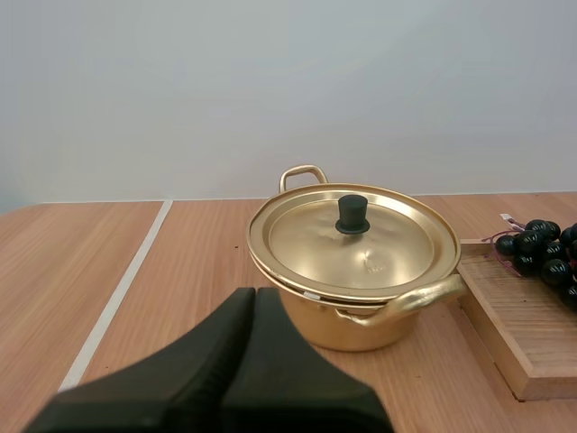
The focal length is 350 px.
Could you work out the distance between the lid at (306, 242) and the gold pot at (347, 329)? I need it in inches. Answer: 2.9 inches
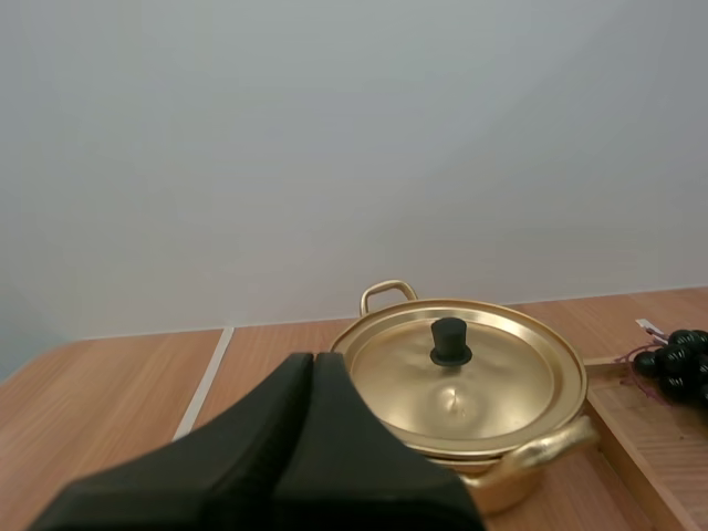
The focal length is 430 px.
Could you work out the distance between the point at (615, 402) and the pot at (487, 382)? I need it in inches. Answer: 5.6 inches
